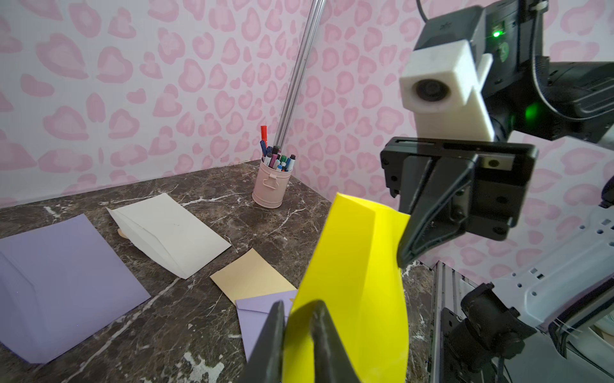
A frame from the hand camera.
To put the yellow envelope at <248, 278> on the opposite side of the lilac envelope at <69, 286> in the camera's view, should it be moved left or right?

Left

If a zoomed-in crop is centered on the yellow envelope at <248, 278> and I want it on the lilac envelope at <69, 286> instead, which way do I slide the crop, right or left?

Left

